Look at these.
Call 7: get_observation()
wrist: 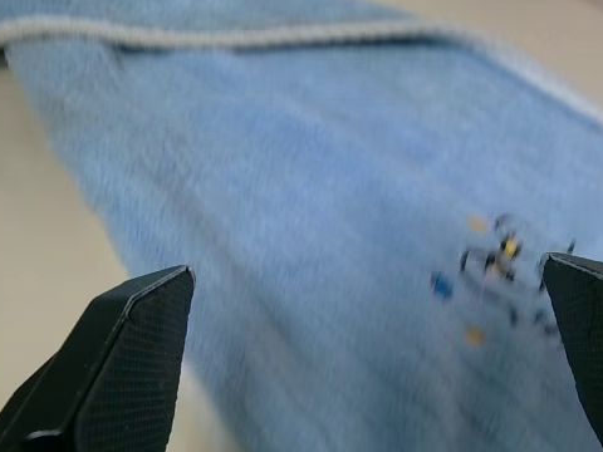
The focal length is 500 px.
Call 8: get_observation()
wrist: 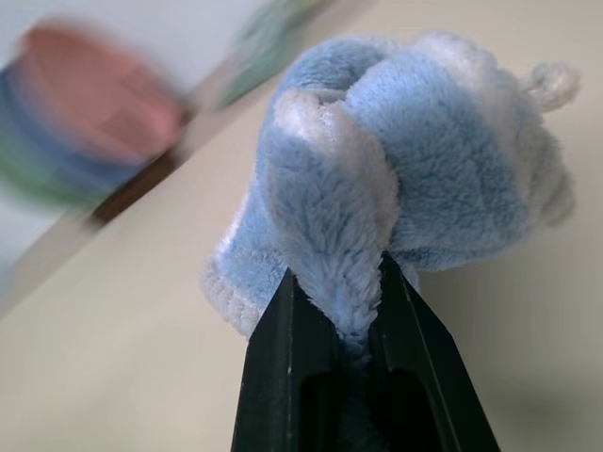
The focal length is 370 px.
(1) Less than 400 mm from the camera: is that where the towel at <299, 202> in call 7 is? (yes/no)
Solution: Yes.
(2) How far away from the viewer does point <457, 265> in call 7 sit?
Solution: 163 mm or so.
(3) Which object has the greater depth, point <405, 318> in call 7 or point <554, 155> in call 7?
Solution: Point <554, 155> in call 7 is deeper.
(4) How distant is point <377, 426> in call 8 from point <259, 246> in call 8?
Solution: I'd say 53 mm.
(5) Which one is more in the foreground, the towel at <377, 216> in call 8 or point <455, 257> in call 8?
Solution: Going with the towel at <377, 216> in call 8.
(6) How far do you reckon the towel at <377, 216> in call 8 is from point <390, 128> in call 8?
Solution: Somewhere around 18 mm.
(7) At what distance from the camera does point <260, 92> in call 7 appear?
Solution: Approximately 218 mm.
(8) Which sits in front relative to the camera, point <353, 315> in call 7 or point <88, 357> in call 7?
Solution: That would be point <88, 357> in call 7.
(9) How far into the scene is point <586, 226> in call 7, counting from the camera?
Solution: I'd say 185 mm.
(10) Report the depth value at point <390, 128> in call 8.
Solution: 71 mm or so.
